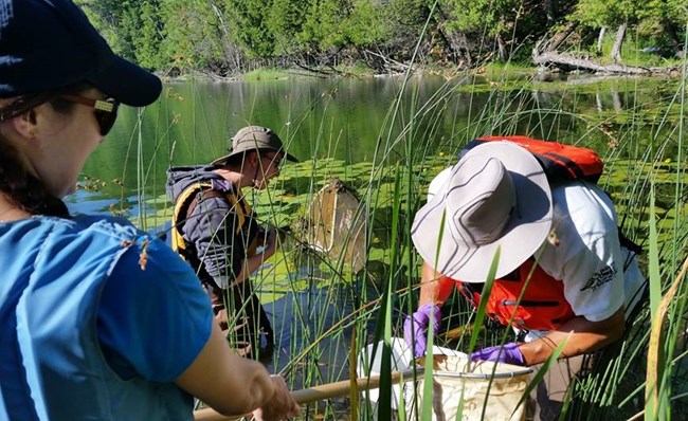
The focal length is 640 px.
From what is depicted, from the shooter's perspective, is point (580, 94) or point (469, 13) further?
point (469, 13)

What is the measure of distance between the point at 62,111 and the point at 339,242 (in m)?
3.16

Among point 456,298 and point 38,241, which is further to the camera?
point 456,298

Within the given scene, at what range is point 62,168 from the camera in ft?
2.76

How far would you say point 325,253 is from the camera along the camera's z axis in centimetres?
288

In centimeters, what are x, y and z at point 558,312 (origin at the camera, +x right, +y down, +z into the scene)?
(65, 31, 194)

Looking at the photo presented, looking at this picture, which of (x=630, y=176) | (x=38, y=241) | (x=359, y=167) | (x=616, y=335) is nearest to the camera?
(x=38, y=241)

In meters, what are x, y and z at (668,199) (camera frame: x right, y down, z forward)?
(2.85, -0.10, 5.63)

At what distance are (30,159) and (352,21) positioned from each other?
16.8 meters

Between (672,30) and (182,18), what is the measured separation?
1505cm

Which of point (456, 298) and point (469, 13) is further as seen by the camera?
point (469, 13)

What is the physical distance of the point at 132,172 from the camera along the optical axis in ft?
38.0

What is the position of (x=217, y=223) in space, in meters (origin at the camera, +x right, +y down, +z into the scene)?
(-0.56, 0.06, 2.85)

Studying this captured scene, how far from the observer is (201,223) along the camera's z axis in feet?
9.50

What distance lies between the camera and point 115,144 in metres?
14.3

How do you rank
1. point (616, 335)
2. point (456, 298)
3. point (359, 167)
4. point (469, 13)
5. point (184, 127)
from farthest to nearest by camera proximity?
point (469, 13)
point (184, 127)
point (359, 167)
point (456, 298)
point (616, 335)

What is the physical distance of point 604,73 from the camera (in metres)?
16.0

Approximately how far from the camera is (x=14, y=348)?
0.76m

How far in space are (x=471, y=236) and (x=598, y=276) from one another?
13.8 inches

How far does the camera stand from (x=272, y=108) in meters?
17.3

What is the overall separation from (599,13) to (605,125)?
15.5 meters

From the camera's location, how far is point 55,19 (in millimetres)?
837

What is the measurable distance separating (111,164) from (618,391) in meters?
10.8
